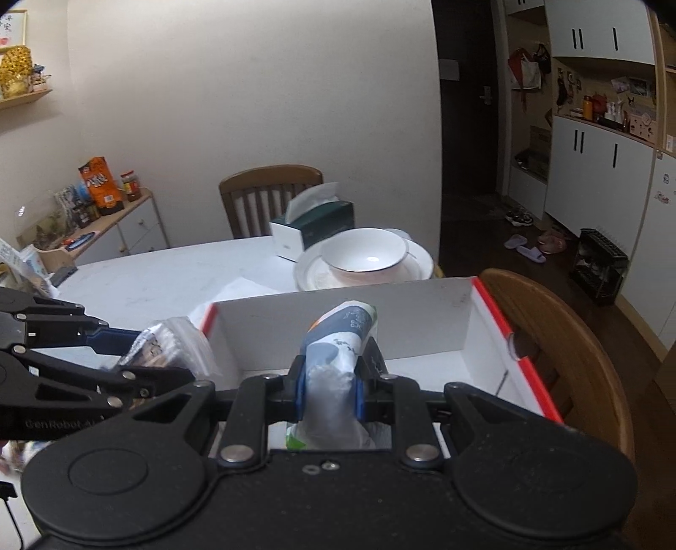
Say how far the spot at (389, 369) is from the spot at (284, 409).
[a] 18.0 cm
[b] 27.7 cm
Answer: [b] 27.7 cm
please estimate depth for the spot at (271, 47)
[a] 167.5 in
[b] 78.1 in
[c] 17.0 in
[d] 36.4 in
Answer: [d] 36.4 in
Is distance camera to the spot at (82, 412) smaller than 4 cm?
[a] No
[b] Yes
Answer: [a] No
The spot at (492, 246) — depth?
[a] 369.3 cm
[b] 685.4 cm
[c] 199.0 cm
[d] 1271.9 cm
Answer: [c] 199.0 cm
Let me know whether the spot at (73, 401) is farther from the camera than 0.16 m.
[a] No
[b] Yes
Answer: [a] No
